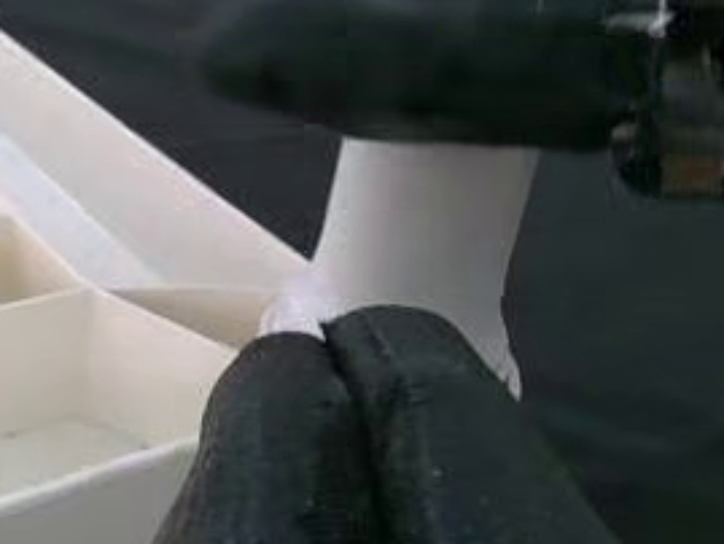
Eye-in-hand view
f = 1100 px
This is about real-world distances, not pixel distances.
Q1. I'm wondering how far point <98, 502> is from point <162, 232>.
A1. 11.4 centimeters

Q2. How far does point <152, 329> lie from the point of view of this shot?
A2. 21.0 centimeters

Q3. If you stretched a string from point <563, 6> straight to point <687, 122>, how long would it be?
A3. 2.6 centimeters

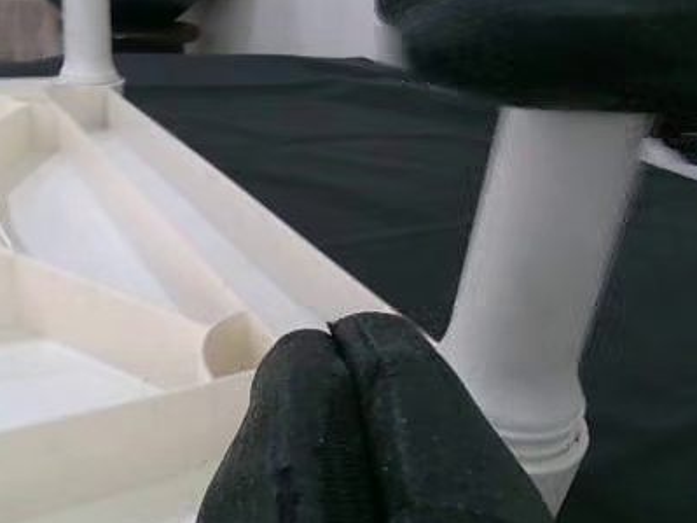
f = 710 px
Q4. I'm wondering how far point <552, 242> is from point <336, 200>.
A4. 29.9 centimeters

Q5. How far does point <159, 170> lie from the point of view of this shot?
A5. 41.4 centimeters

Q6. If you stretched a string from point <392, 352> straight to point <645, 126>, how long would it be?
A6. 12.0 centimeters

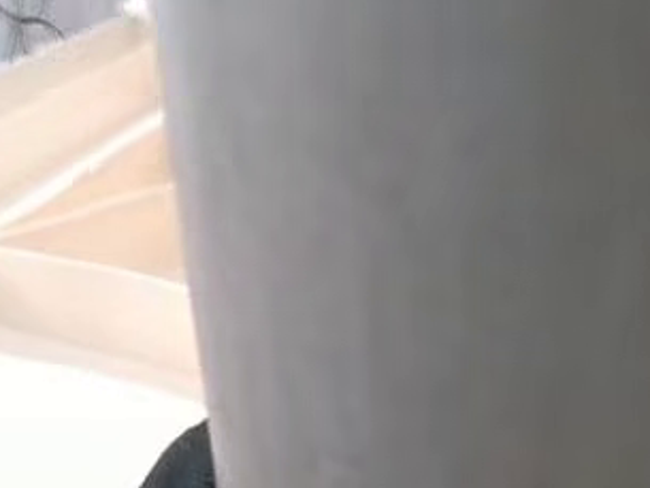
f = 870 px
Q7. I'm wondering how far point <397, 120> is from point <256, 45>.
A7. 0.9 centimeters

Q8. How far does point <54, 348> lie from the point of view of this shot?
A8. 29.0 centimeters

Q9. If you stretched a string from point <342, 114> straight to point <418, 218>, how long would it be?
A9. 0.7 centimeters

